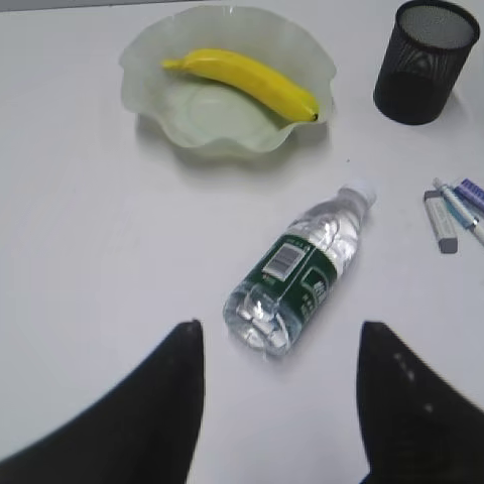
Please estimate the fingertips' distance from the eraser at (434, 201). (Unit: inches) Roughly 15.4 in
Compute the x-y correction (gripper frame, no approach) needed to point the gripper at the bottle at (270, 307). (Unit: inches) 0.1 in left; 4.2 in down
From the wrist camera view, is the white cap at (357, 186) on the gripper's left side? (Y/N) N
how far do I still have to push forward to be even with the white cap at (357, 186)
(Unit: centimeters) Roughly 32.0 cm
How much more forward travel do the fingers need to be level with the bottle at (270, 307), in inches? Roughly 8.1 in
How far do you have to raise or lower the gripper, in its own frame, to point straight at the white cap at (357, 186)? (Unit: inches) 2.0 in down
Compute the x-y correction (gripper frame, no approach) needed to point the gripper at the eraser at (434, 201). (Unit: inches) 6.0 in right; 3.0 in down
